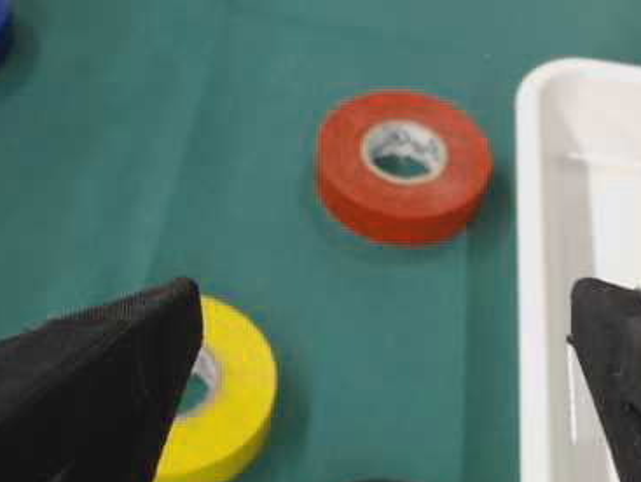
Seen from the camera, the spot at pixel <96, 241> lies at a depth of 442 millimeters.
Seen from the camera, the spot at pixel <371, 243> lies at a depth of 454 millimeters.
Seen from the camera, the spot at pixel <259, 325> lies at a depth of 424 millimeters.
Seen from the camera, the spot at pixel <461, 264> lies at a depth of 452 millimeters.
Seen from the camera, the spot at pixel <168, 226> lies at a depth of 450 millimeters.
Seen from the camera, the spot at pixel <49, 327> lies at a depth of 128 millimeters.
